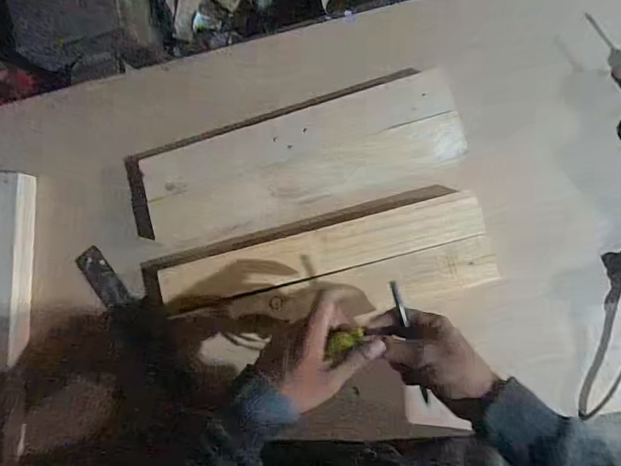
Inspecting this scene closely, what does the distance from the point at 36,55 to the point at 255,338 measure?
4.033ft

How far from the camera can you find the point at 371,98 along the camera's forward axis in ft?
1.863

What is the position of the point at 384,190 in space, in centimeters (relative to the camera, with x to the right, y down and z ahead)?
(10.1, -5.8, 58.6)

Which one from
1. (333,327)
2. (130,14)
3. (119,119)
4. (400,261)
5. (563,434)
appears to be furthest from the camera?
(130,14)

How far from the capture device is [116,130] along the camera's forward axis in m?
0.638

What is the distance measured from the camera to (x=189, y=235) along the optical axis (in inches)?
24.04

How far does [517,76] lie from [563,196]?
0.169m

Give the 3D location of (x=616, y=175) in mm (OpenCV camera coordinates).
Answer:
(397, -74, 557)

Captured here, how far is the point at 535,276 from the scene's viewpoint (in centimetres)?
56.5

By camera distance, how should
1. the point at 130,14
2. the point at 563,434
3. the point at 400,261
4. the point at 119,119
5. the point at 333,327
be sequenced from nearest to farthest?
the point at 563,434 → the point at 333,327 → the point at 400,261 → the point at 119,119 → the point at 130,14

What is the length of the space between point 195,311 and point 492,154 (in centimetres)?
44.0

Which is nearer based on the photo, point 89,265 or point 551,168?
point 551,168

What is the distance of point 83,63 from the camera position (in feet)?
4.266

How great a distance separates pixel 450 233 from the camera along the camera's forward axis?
1.761 feet

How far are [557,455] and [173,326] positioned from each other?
17.85 inches

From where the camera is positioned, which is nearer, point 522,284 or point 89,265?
point 522,284

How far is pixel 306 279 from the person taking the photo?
0.554m

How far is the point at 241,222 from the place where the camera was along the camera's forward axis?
604mm

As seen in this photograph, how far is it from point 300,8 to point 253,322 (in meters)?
1.308

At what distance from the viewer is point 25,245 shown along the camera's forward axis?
63.0 centimetres

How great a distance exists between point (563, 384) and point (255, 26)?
4.507ft

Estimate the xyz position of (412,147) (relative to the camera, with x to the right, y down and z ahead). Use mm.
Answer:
(136, -114, 570)

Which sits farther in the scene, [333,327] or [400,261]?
[400,261]
